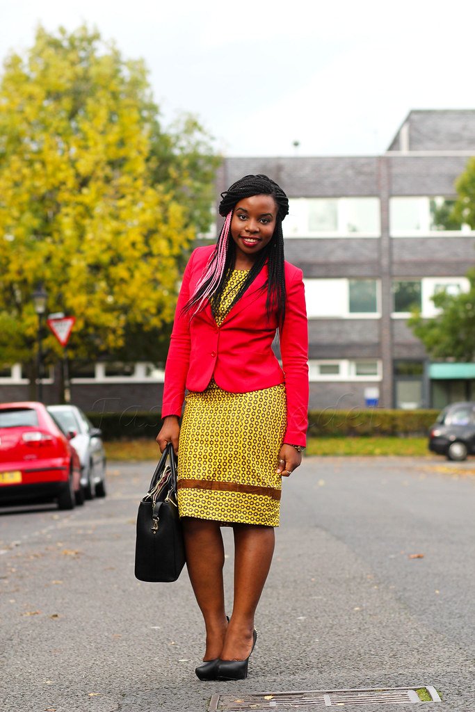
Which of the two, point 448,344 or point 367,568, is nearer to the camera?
point 367,568

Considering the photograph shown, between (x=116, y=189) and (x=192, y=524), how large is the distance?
26.3 metres

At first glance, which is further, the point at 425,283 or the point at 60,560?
the point at 425,283

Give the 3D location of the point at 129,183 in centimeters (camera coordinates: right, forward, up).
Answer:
(-283, 2994, 453)

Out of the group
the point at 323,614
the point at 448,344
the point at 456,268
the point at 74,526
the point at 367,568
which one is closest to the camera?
the point at 323,614

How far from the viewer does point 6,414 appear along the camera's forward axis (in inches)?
575

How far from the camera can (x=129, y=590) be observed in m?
7.52

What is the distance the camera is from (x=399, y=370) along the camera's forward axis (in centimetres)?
4859

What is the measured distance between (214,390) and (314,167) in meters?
45.2

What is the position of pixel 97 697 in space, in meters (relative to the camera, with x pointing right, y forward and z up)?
(-0.55, 4.45, -1.33)

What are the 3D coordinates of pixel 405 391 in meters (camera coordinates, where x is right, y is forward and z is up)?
(7.16, 48.56, -1.52)

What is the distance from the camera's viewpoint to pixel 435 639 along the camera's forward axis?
5488 millimetres

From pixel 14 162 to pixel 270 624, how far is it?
974 inches

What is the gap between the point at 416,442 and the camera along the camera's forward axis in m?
37.0

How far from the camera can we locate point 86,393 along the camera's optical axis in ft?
161

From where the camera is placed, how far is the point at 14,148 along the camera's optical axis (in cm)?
3016

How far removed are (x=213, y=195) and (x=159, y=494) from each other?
137 feet

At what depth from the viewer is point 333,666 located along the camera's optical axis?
4910 millimetres

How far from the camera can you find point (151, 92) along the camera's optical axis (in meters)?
39.9

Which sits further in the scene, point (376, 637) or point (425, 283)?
point (425, 283)

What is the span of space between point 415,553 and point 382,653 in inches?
158

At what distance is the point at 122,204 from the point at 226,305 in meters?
24.7

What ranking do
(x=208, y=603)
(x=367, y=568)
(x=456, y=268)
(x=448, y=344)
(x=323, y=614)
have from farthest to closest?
(x=456, y=268) → (x=448, y=344) → (x=367, y=568) → (x=323, y=614) → (x=208, y=603)
